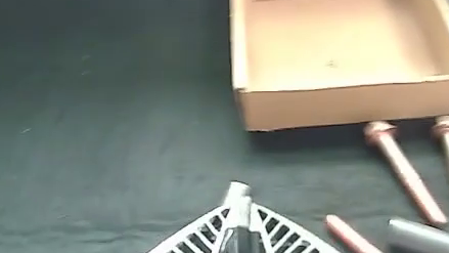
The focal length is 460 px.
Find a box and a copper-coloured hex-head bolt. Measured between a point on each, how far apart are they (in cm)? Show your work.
Box: pixel (346, 38), depth ≈ 36.2 cm
Copper-coloured hex-head bolt: pixel (379, 132), depth ≈ 30.1 cm
Gap across the image ≈ 7.5 cm
Depth gap = 36.2 − 30.1 = 6.1 cm
Distance = √(gap across the image² + depth gap²) = √(7.5² + 6.1²) = 9.7 cm
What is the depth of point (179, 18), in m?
0.391
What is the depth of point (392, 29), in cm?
36.9
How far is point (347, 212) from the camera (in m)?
0.275
